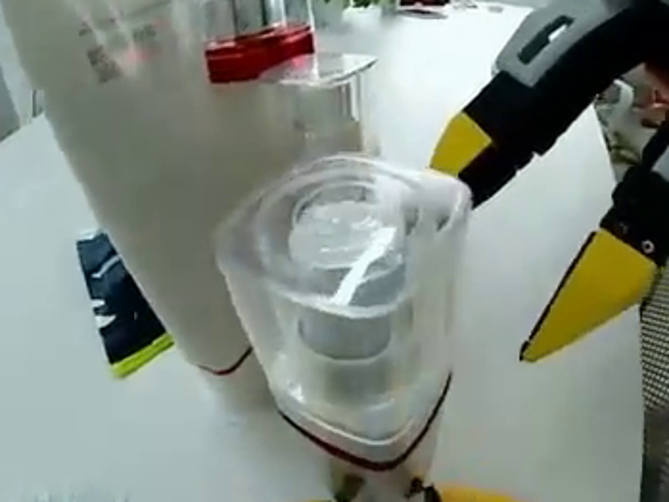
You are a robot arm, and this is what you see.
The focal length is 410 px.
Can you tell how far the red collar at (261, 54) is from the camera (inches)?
4.4 inches

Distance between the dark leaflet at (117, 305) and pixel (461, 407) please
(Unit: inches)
7.7 inches

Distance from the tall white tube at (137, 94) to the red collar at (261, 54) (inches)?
1.7 inches

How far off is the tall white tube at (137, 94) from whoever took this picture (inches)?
3.2 inches

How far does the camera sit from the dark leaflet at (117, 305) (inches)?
8.5 inches

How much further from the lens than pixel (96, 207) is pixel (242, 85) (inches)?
0.9 inches

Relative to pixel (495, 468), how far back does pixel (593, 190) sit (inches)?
5.1 inches

